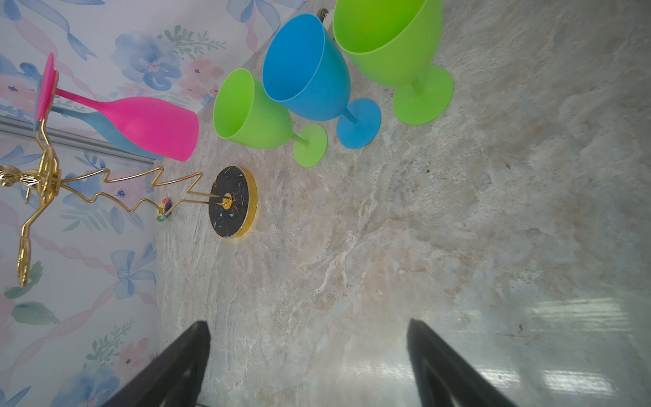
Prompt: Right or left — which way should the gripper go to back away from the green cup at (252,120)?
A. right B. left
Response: A

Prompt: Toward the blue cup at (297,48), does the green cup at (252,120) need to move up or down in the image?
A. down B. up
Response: B

